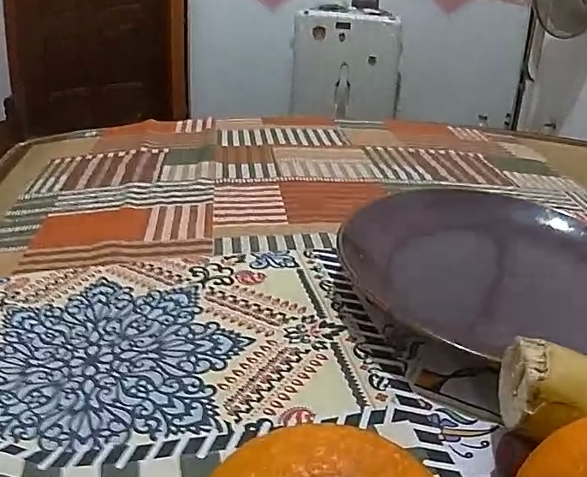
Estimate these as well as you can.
The camera is separated from the surface at x=574, y=116 by 193cm.
In camera coordinates, the purple plate at x=504, y=287 has a depth of 27cm.
Of the surface at x=320, y=384 and the surface at x=439, y=160, the lower depth value goes to the surface at x=320, y=384.
The estimated distance from the surface at x=439, y=160 to the purple plate at x=504, y=287 is 87cm.
From the camera's viewpoint, the closer of the surface at x=228, y=32 and the surface at x=75, y=46 is the surface at x=228, y=32.
Of the surface at x=39, y=307 and the surface at x=55, y=192, the one sitting further away is the surface at x=55, y=192.
The 3D distance between the surface at x=75, y=46 and the surface at x=320, y=384 comes to 268cm.
